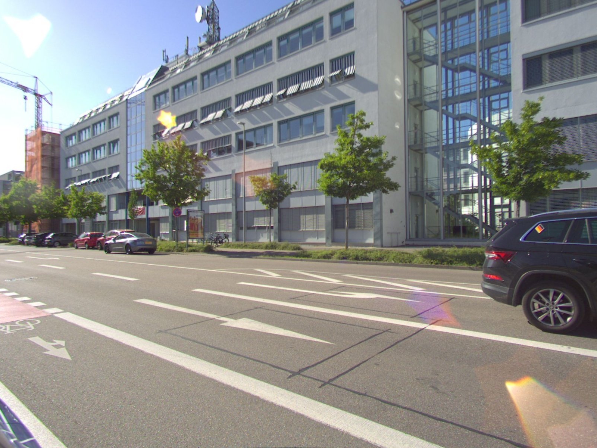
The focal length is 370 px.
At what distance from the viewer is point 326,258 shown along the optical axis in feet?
60.4

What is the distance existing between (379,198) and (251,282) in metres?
16.8

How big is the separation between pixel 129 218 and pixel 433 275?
44507 mm

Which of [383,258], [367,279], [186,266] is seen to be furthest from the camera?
[383,258]

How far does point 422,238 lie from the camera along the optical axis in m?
31.1

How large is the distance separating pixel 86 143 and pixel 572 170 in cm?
6094

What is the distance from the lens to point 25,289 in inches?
384

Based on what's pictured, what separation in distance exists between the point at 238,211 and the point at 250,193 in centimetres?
220

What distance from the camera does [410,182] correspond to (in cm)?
2964

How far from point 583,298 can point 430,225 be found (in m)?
29.0

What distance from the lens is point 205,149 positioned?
38010 millimetres

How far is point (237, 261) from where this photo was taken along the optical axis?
18.7 meters

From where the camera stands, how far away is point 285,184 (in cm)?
2682

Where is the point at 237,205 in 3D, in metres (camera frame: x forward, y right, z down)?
(34.76, -5.73, -1.63)

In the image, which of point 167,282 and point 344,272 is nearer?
point 167,282

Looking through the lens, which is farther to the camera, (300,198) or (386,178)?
(300,198)

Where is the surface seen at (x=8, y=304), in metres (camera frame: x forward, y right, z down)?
(7.67, -6.05, 1.62)

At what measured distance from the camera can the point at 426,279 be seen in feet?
35.7

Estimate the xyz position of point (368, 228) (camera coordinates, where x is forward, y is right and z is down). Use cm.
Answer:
(2627, 489, 29)

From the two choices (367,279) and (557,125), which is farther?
(557,125)

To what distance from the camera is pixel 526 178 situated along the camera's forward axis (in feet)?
53.4

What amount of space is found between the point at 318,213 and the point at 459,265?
1541cm

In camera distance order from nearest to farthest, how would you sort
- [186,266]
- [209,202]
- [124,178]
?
[186,266] → [209,202] → [124,178]
